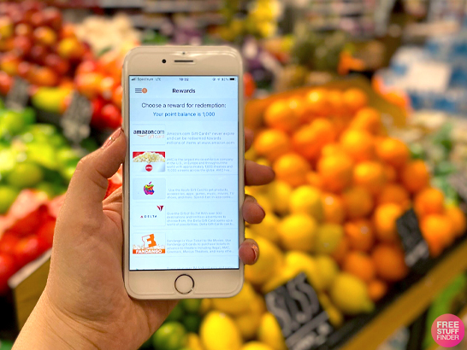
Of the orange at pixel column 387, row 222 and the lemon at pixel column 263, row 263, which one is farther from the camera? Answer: The orange
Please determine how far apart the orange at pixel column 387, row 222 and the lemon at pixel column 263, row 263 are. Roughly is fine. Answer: 12 inches
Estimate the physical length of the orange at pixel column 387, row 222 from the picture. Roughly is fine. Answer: 3 inches
